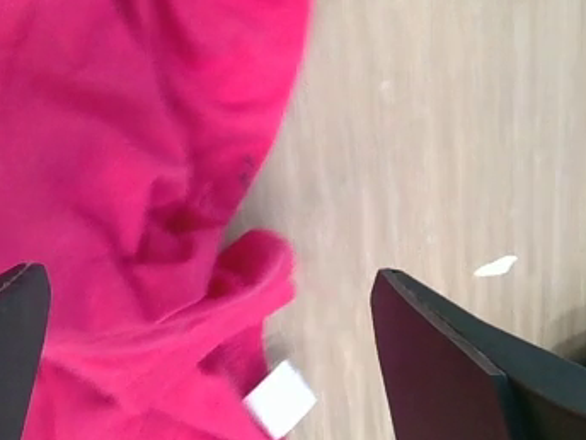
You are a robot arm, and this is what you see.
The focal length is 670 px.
Work out how far the red cloth located at (x=63, y=130) is from the small white tag located at (x=281, y=396).
Options: 112.6cm | 60.8cm | 32.9cm | 17.7cm
-> 17.7cm
How much further away from here is pixel (x=205, y=28) than the red cloth located at (x=63, y=130)?
Options: 15.7cm | 5.3cm | 10.9cm | 7.6cm
-> 5.3cm
the small white tag located at (x=281, y=396) further from lens than pixel (x=489, y=106)
Options: Yes | No
-> No
Would pixel (x=499, y=333) be farther from the viewpoint than pixel (x=120, y=186)?
Options: Yes | No
-> No
Give the depth of pixel (x=542, y=214) relative to the camera.
Options: 187.3cm | 20.3cm | 89.3cm | 42.6cm
-> 42.6cm
